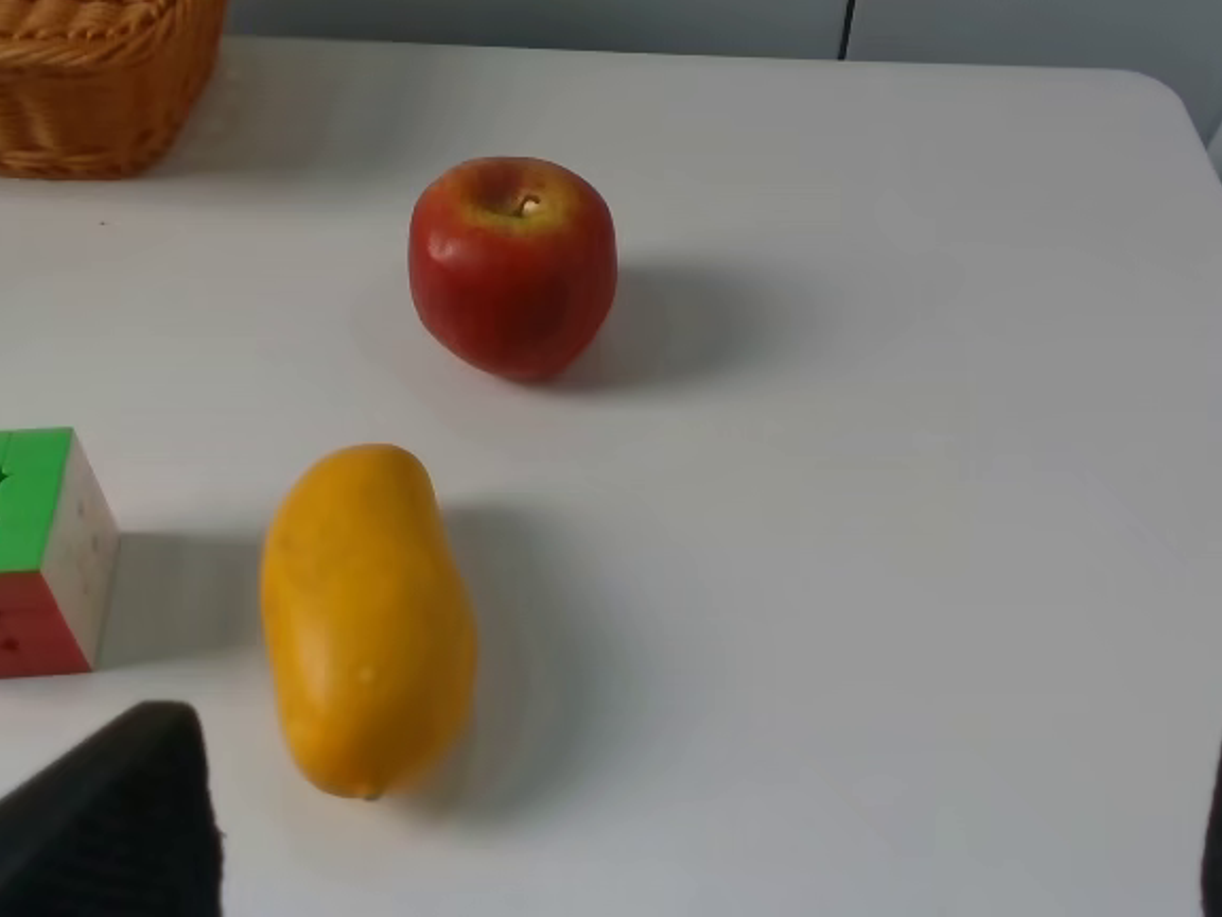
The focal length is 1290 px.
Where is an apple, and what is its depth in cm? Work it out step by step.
Pixel: (512, 262)
Edges: (512, 158), (512, 378)
Apparent size = 378 - 158 = 220 px
Physical size ≈ 8.1 cm
Depth = focal length × physical size / apparent size = 1290 × 8.1 / 220 = 47.5 cm
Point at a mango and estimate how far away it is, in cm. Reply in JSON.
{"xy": [368, 616], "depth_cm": 35.5}
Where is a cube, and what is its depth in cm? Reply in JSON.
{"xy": [37, 548], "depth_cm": 36.7}
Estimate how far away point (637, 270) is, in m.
0.559
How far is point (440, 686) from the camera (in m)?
0.357
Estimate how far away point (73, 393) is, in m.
0.490
